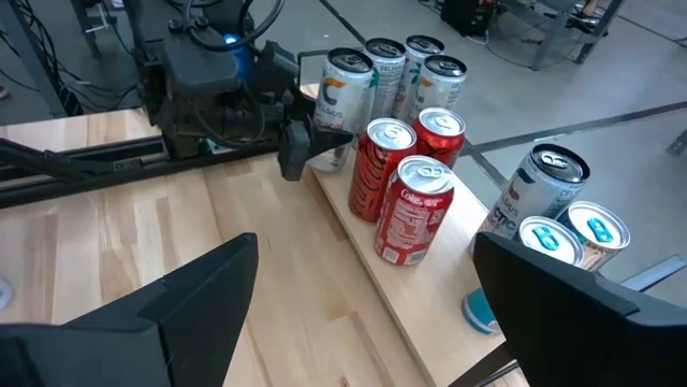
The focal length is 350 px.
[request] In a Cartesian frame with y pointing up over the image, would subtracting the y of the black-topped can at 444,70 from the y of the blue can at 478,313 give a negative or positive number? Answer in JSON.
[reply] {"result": "negative"}
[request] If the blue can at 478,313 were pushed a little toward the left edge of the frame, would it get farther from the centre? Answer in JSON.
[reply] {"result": "no"}
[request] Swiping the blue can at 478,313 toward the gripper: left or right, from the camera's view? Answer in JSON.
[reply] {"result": "left"}
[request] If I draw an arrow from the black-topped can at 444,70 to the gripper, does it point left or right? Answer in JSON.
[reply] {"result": "left"}
